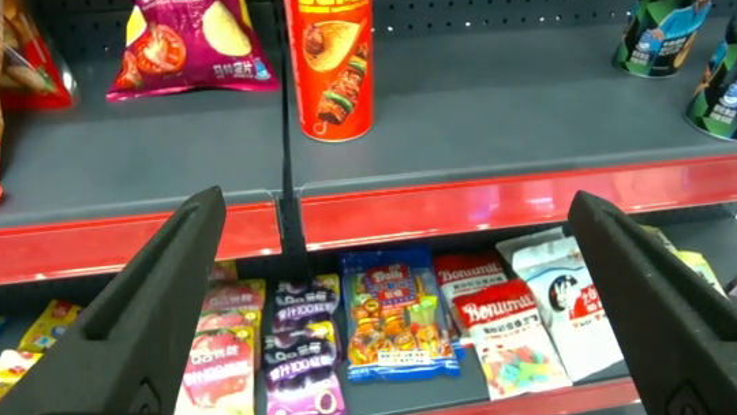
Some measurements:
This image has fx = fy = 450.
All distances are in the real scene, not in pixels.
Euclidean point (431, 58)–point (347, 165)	24.3 cm
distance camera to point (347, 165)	35.1 cm
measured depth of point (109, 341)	7.8 cm
